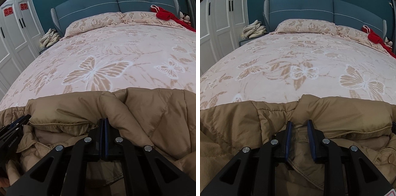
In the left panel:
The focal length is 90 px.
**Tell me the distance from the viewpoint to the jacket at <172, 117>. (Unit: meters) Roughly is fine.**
0.07

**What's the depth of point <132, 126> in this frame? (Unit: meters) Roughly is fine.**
0.08

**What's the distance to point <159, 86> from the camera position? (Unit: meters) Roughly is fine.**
0.12

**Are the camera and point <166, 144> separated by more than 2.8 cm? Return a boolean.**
true

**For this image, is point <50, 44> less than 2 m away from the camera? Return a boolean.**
true

